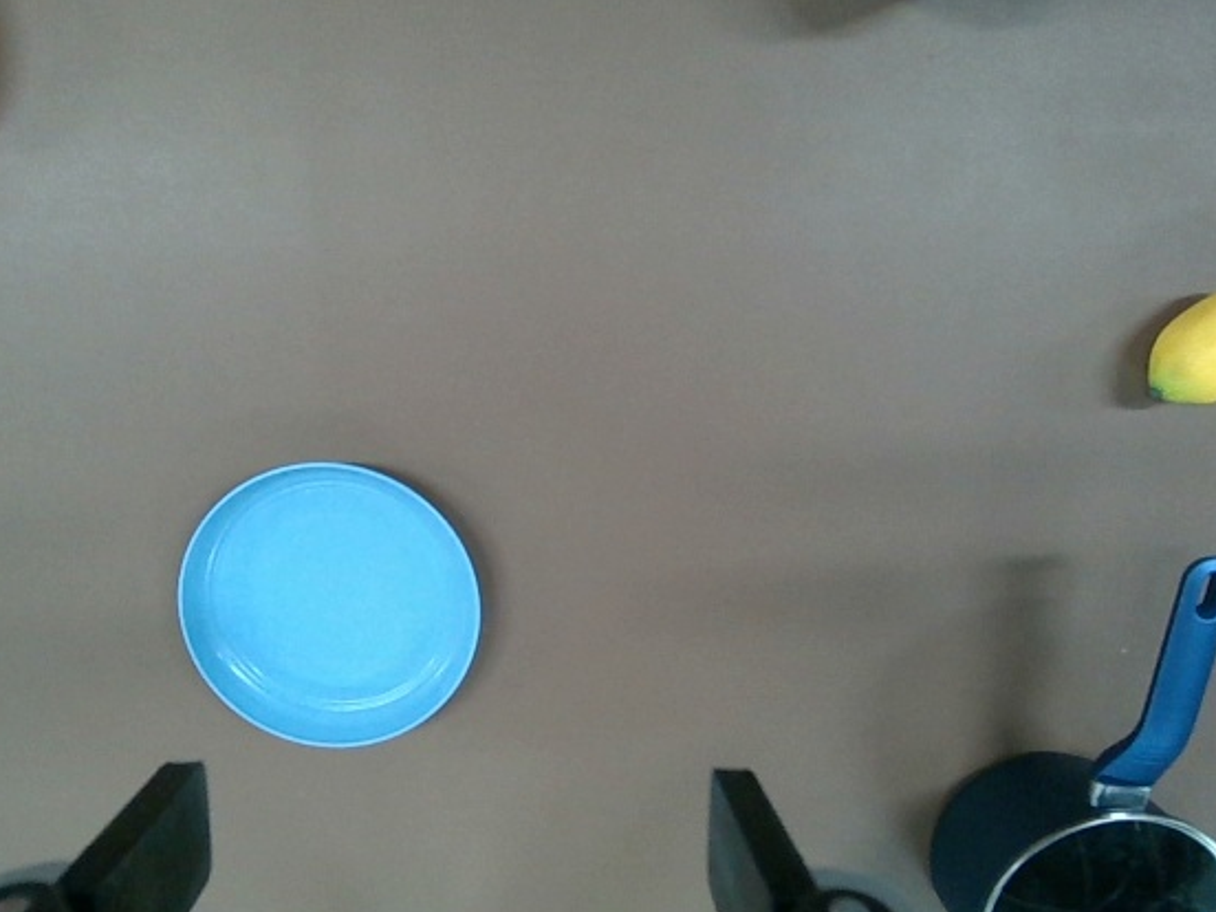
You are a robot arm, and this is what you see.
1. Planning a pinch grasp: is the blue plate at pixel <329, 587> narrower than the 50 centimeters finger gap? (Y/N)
Y
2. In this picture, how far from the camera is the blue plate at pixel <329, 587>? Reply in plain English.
From the lens, the blue plate at pixel <329, 587> is about 57.5 centimeters away.
